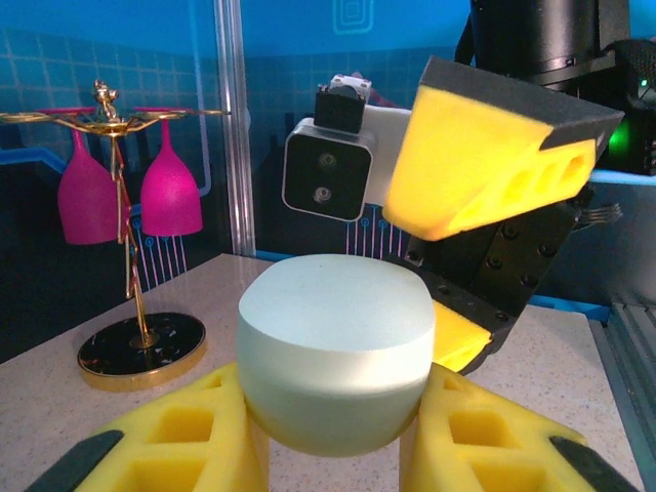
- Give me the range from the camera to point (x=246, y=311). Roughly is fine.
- 75mm
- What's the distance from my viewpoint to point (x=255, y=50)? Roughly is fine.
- 787mm
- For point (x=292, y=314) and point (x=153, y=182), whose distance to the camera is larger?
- point (x=153, y=182)
